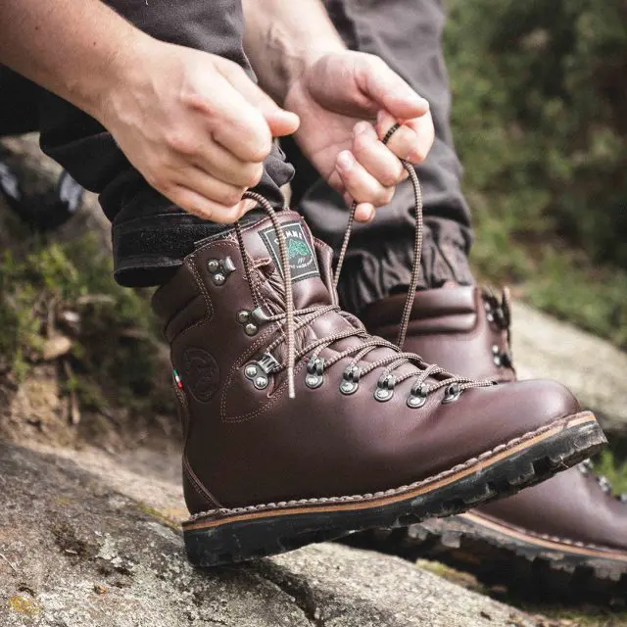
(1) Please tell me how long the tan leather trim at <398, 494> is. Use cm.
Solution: Around 28.0 centimetres.
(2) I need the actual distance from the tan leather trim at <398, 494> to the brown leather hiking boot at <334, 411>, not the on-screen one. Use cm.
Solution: Around 7.3 centimetres.
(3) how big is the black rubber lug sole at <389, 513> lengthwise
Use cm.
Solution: Around 28.8 centimetres.
